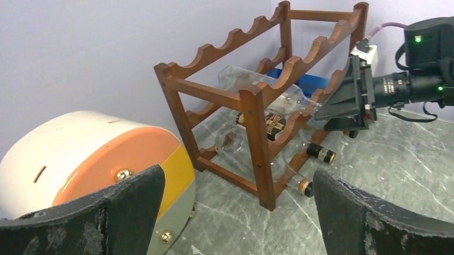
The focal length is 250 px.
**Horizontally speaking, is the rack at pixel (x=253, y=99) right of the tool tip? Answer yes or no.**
yes

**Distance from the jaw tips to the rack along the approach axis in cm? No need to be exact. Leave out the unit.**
18

